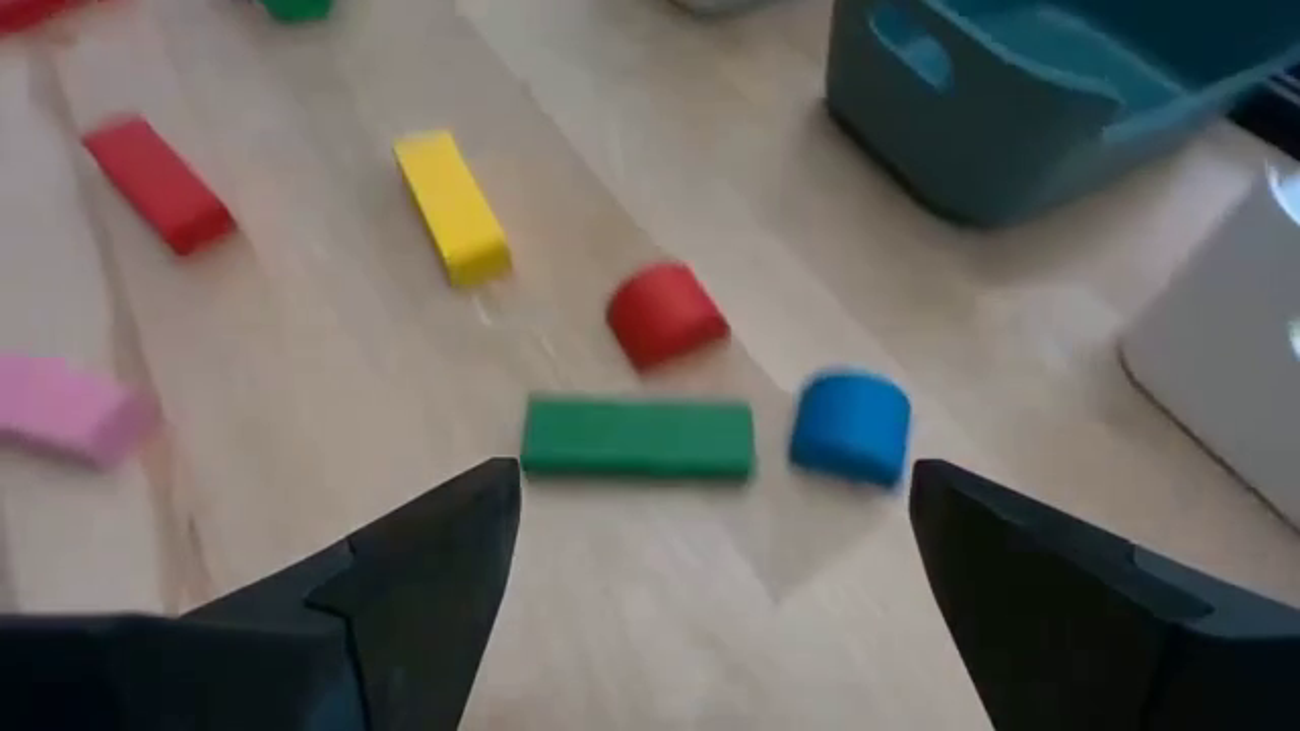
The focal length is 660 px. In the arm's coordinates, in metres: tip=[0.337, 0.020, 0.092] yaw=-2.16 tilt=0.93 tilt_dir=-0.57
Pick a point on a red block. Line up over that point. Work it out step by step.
Red block: at (169, 195)
Where the gripper would land: (698, 613)
Gap right in the image ≈ -0.202 m
Gap up in the image ≈ 0.149 m
Image right, in the arm's axes = (cos(yaw), sin(yaw)) = (cos(-2.16), sin(-2.16)) = (-0.556, -0.831)
Image up, in the arm's axes = (-sin(yaw), cos(yaw)) = (0.831, -0.556)
Move = gap right · image right + gap up · image up = -0.202 · (-0.556, -0.831) + 0.149 · (0.831, -0.556) = (0.236, 0.085) m
New position = tip + move = (0.337, 0.020) + (0.236, 0.085) = (0.573, 0.105) m
Length of the move = √(0.236² + 0.085²) = 0.251 m
Lined up already (within 0.02 m)? 0.251 ≥ 0.02, so no
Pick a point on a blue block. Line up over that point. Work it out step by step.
Blue block: at (856, 409)
Where the gripper would land: (698, 613)
Gap right in the image ≈ 0.052 m
Gap up in the image ≈ 0.060 m
Image right, in the arm's axes = (cos(yaw), sin(yaw)) = (cos(-2.16), sin(-2.16)) = (-0.556, -0.831)
Image up, in the arm's axes = (-sin(yaw), cos(yaw)) = (0.831, -0.556)
Move = gap right · image right + gap up · image up = 0.052 · (-0.556, -0.831) + 0.060 · (0.831, -0.556) = (0.021, -0.077) m
New position = tip + move = (0.337, 0.020) + (0.021, -0.077) = (0.358, -0.057) m
Length of the move = √(0.021² + (-0.077)²) = 0.080 m
Lined up already (within 0.02 m)? 0.080 ≥ 0.02, so no
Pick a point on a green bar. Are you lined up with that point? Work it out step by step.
Green bar: at (598, 437)
Where the gripper would land: (698, 613)
Gap right in the image ≈ -0.031 m
Gap up in the image ≈ 0.050 m
Image right, in the arm's axes = (cos(yaw), sin(yaw)) = (cos(-2.16), sin(-2.16)) = (-0.556, -0.831)
Image up, in the arm's axes = (-sin(yaw), cos(yaw)) = (0.831, -0.556)
Move = gap right · image right + gap up · image up = -0.031 · (-0.556, -0.831) + 0.050 · (0.831, -0.556) = (0.059, -0.002) m
New position = tip + move = (0.337, 0.020) + (0.059, -0.002) = (0.396, 0.018) m
Length of the move = √(0.059² + (-0.002)²) = 0.059 m
Lined up (within 0.02 m)? 0.059 ≥ 0.02, so no
